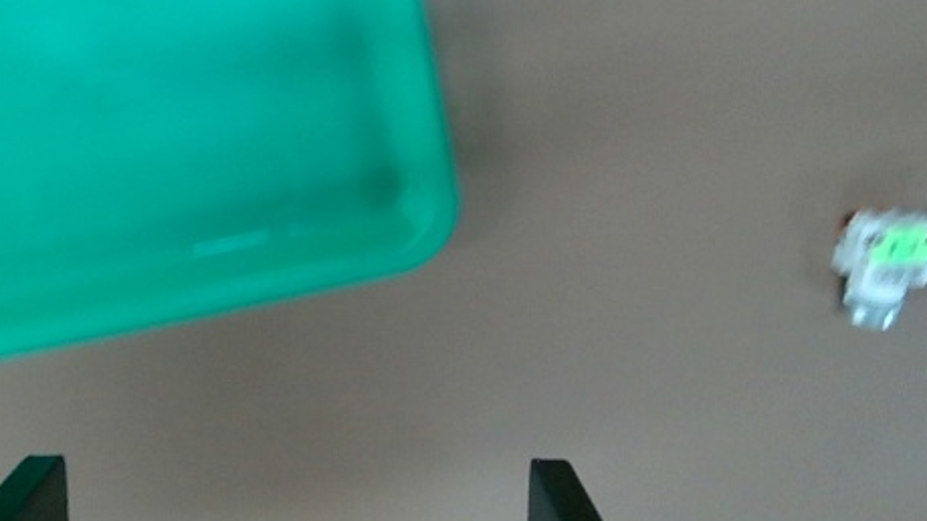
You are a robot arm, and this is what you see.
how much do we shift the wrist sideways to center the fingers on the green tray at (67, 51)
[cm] 13.3 centimeters to the left
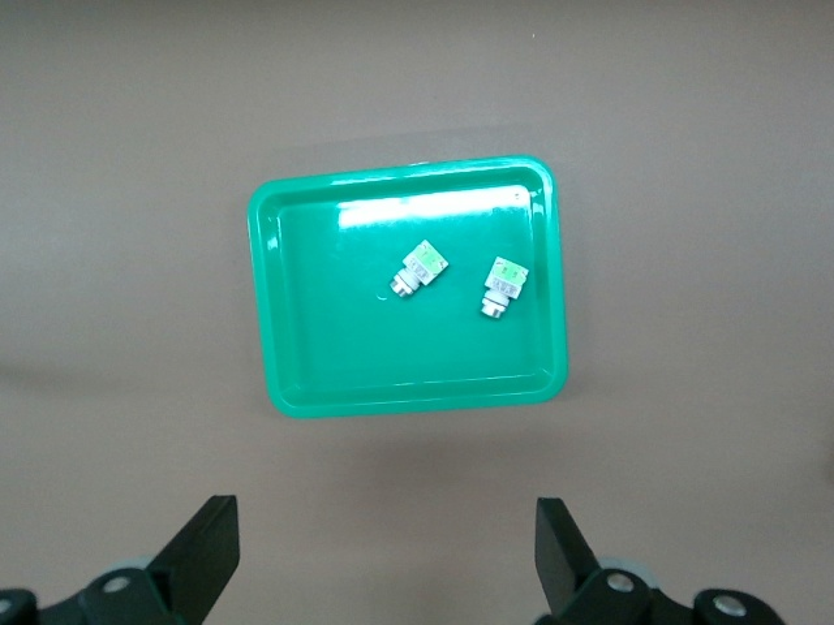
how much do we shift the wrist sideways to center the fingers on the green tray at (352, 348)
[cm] 7.0 centimeters to the left
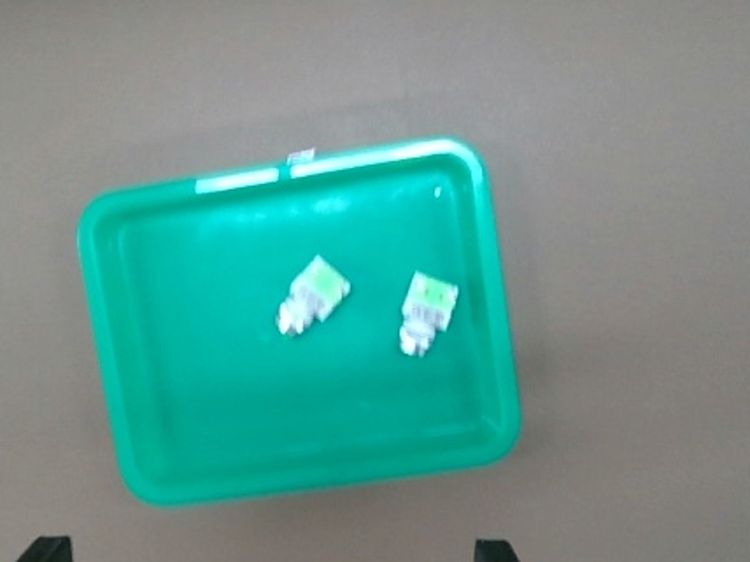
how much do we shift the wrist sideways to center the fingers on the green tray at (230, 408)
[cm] 6.7 centimeters to the left
